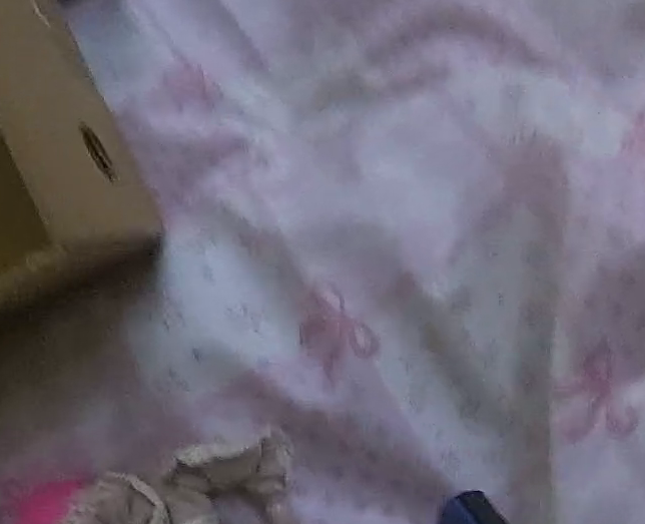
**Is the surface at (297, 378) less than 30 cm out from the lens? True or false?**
true

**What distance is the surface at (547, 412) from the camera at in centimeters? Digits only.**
14.7

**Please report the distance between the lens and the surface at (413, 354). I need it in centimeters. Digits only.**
16.4

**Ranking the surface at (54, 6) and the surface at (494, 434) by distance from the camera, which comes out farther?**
surface at (54, 6)

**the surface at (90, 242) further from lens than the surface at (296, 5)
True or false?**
false

